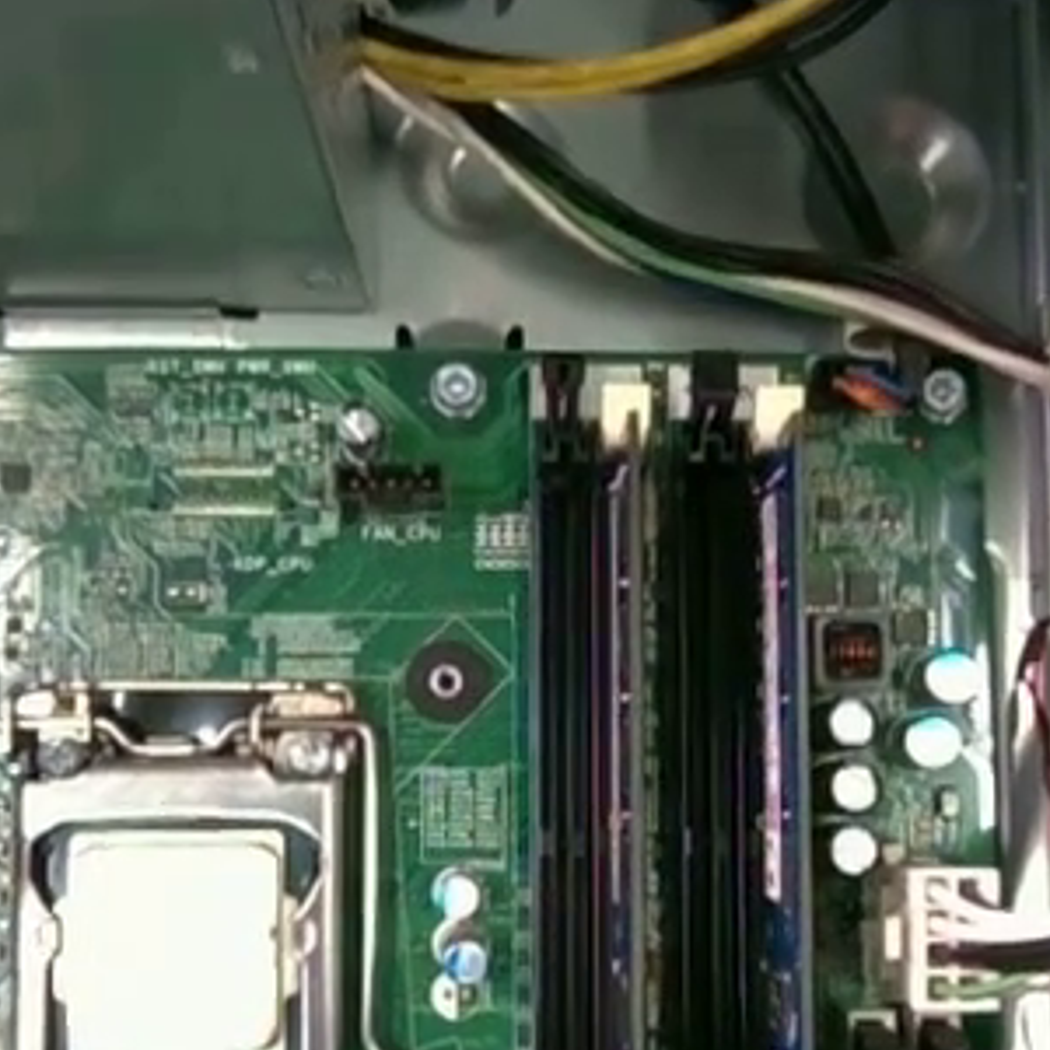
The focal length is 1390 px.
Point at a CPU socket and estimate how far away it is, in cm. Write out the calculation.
Location: (194, 925)
Endpoints: (15, 936), (365, 936)
Apparent span = 365 - 15 = 350 px
Actual span: about 4.9 cm
Depth = focal length * actual span / apparent span = 1390 * 4.9 / 350 = 19.5 cm
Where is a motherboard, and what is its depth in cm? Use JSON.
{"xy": [103, 855], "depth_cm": 19.6}
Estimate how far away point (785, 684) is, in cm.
18.5
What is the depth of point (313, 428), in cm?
20.6
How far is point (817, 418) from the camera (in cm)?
20.9
